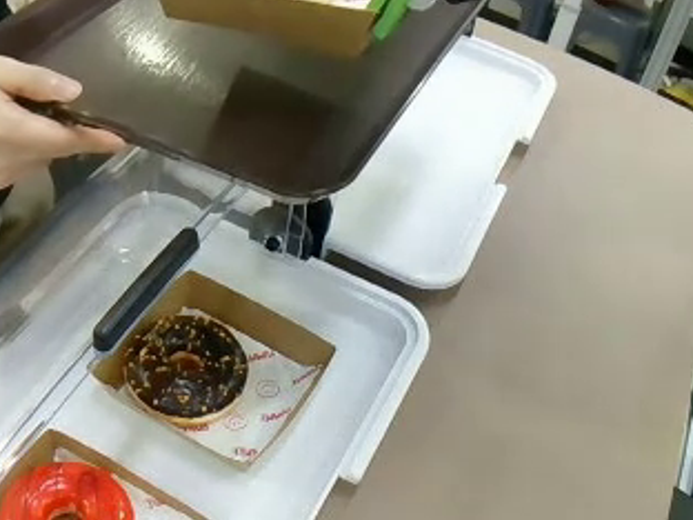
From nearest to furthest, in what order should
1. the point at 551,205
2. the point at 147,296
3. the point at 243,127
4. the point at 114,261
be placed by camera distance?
the point at 147,296 < the point at 243,127 < the point at 114,261 < the point at 551,205

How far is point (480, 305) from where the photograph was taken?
0.731 metres

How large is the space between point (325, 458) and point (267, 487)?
0.051m

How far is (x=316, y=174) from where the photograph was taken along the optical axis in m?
0.449

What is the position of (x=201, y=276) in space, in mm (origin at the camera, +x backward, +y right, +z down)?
(-643, -117, 12)

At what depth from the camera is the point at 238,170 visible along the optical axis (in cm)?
44.9

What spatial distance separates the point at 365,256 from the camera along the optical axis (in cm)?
71.3

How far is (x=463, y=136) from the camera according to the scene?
2.936 feet

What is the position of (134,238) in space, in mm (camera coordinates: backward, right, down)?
(-681, -183, -21)

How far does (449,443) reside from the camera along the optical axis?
62.2 centimetres

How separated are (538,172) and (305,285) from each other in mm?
349

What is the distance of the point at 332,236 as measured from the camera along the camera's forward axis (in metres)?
0.717

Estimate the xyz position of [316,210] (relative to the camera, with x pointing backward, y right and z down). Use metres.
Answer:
(-0.679, -0.025, -0.043)

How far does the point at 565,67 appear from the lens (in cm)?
107.4

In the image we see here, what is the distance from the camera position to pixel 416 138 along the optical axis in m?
0.879

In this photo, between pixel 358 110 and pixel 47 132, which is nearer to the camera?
pixel 47 132

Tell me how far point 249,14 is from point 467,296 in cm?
36.4

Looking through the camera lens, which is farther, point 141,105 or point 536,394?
point 536,394

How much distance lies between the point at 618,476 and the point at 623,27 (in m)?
2.229

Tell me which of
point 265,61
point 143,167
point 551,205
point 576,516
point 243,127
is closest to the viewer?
point 243,127

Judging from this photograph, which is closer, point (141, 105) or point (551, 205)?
point (141, 105)

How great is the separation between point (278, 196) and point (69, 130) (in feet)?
0.460

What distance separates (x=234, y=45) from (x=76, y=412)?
28.8 cm
